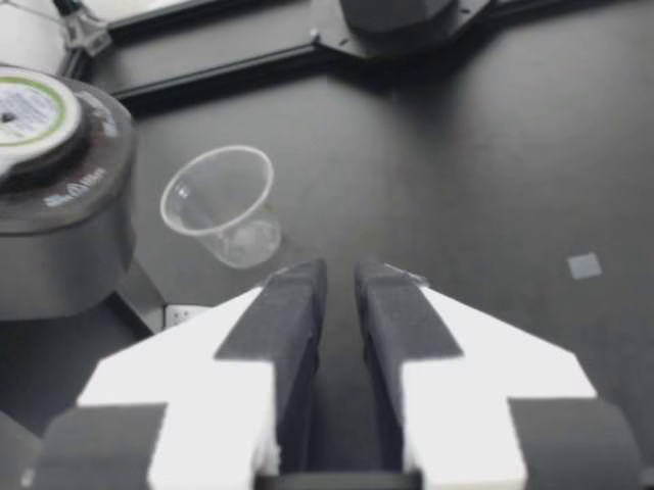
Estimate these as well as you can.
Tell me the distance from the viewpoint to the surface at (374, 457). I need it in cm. 41.2
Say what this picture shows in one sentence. A two-fingered gripper points toward a dark tabletop that has a clear plastic cup and a small pale square on it.
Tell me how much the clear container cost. Can't tell from a photo.
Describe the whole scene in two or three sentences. The view looks past a pair of black and white gripper fingers onto a dark, mostly bare surface. A clear plastic cup stands to the left near a rounded dark grey piece of equipment with a green-ringed label, and a small pale square lies to the right. Black rails and another dark piece of equipment are visible along the far edge.
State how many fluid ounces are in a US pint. There are 16 US fluid ounces in a US pint.
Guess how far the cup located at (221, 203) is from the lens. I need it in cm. 56.9
